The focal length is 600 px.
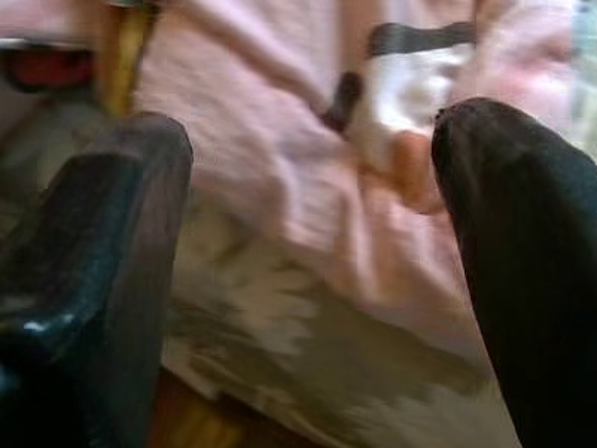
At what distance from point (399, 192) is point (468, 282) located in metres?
0.105

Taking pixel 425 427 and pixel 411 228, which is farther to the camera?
pixel 425 427

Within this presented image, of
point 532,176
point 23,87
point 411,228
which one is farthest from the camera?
point 23,87

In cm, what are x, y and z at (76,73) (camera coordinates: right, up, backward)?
(-8.8, 6.0, -23.3)

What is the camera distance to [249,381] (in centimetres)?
38.5

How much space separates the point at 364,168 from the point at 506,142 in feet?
0.424

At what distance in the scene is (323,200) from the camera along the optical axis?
20.3 cm

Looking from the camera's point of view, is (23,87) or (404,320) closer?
(404,320)

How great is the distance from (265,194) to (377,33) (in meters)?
0.070

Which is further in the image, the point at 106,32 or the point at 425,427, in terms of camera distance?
the point at 425,427

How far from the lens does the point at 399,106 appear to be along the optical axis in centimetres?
20.5

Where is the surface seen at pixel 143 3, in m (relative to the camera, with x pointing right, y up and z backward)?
(-0.054, 0.077, -0.203)

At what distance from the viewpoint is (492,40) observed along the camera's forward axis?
0.206 m

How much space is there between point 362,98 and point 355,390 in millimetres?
122

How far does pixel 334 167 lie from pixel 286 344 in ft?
0.279

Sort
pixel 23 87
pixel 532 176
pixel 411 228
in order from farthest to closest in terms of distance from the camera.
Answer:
1. pixel 23 87
2. pixel 411 228
3. pixel 532 176

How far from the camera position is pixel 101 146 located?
0.075 metres

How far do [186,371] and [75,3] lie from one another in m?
0.275

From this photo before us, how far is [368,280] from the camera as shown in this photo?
0.198m

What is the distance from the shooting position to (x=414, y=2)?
0.213 metres

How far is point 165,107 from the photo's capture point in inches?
7.79

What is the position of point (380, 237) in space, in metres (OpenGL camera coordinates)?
(0.026, -0.004, -0.196)

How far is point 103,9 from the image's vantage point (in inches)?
8.24
